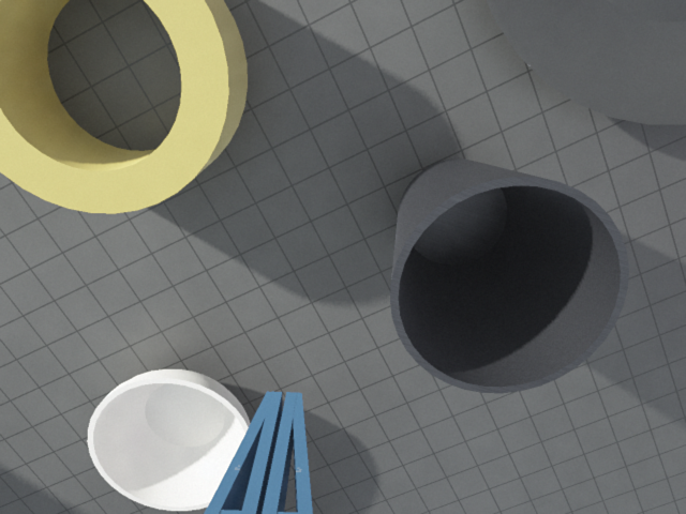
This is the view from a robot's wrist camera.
The bowl at pixel 167,438 closer than 62 centimetres to the lens? True or false?
true
How far is the spot at 624,408 to the bowl at pixel 167,438 (centimeters)?
About 27.9 centimetres apart.
How distant is the spot at 133,69 from the cup at pixel 503,276 (centimeters)?
Estimated: 20.4 centimetres.
closer to camera: the spot at 133,69 or the spot at 521,372?
Pretty sure it's the spot at 521,372.
What's the range from the camera to the spot at 125,180 (centimeters)?
About 22.8 centimetres from the camera.
The cup at pixel 503,276 — depth (centimeters)?
The cup at pixel 503,276 sits about 26.5 centimetres away.
